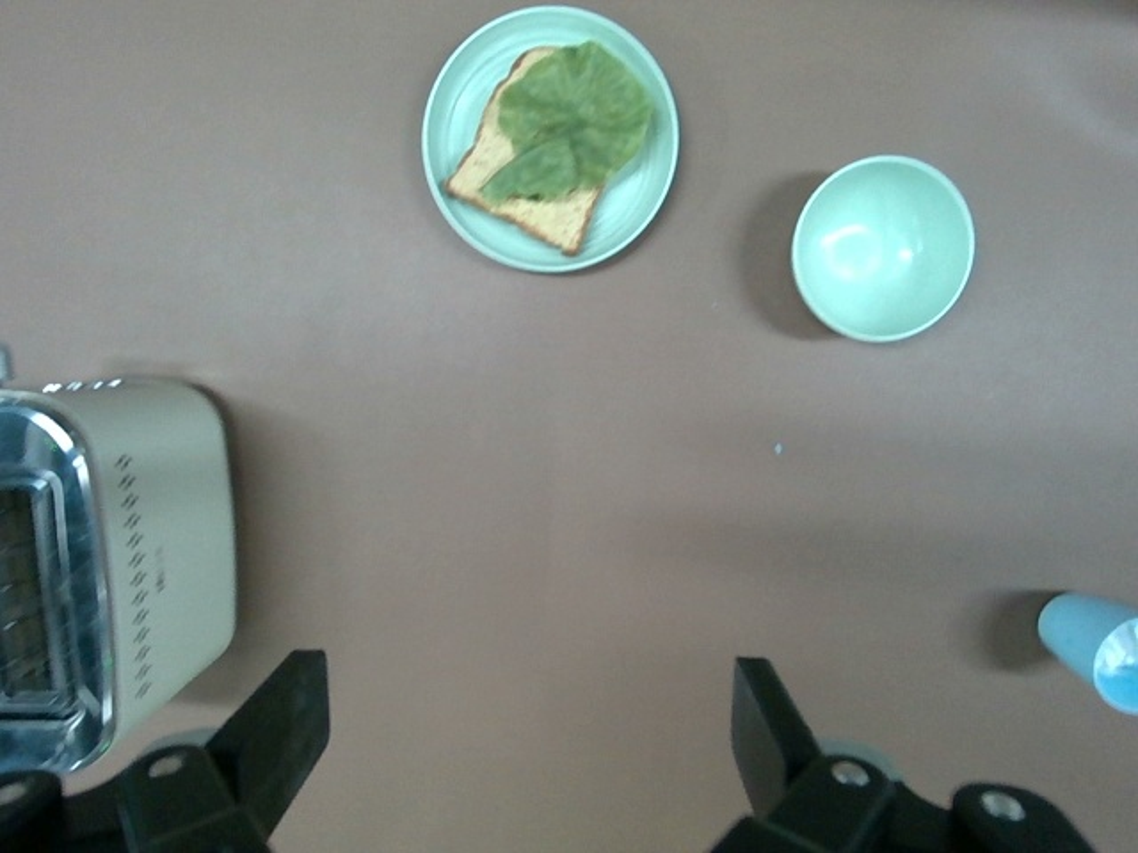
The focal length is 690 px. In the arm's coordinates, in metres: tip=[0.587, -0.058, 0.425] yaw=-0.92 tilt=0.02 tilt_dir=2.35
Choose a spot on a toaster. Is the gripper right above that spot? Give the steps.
Toaster: pixel (116, 496)
Going straight down, the gripper lands at: (572, 462)
Error right in the picture ≈ -0.288 m
Error up in the picture ≈ 0.003 m
Picture right, in the arm's axes = (cos(yaw), sin(yaw)) = (cos(-0.92), sin(-0.92)) = (0.606, -0.796)
Picture up, in the arm's axes = (-sin(yaw), cos(yaw)) = (0.796, 0.606)
Move = error right × picture right + error up × picture up = -0.288 × (0.606, -0.796) + 0.003 × (0.796, 0.606) = (-0.172, 0.231) m
Goal = tip + move = (0.587, -0.058) + (-0.172, 0.231) = (0.415, 0.173) m
Distance to move = √((-0.172)² + 0.231²) = 0.288 m
Lined up (within 0.02 m)? 0.288 ≥ 0.02, so no
